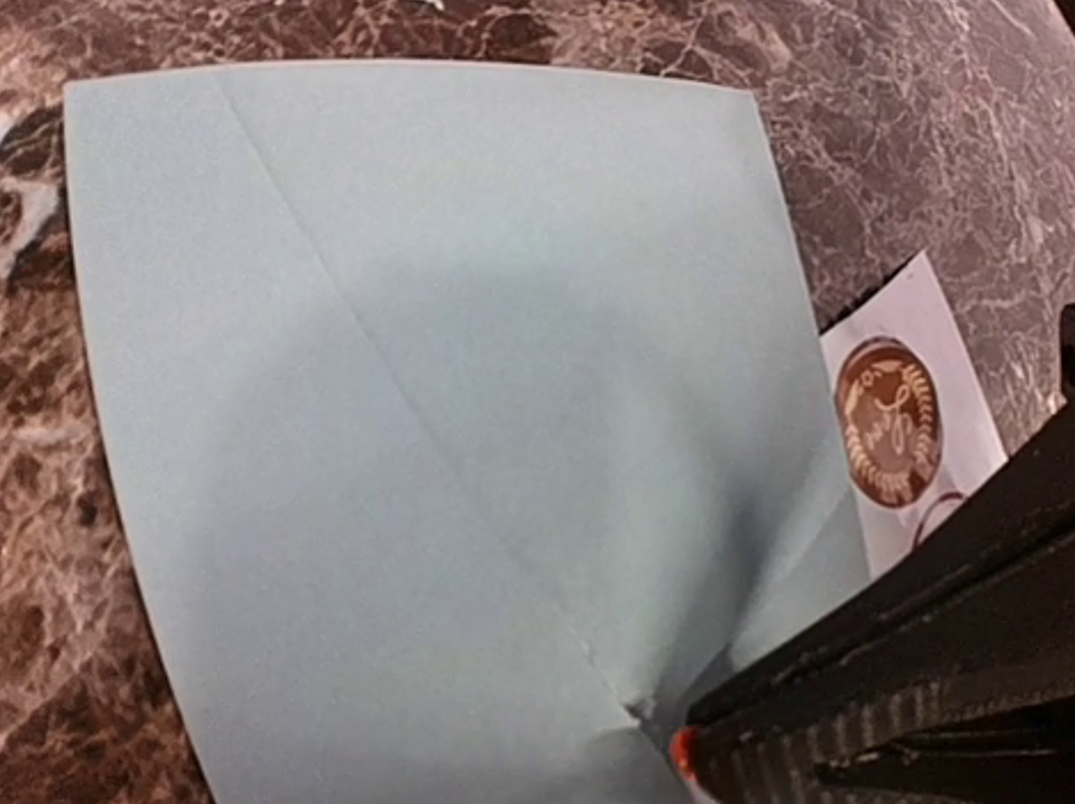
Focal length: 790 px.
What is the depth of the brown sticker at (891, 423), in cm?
15.4
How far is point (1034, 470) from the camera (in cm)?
9.1
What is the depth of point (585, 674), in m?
0.101
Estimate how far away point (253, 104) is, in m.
0.078
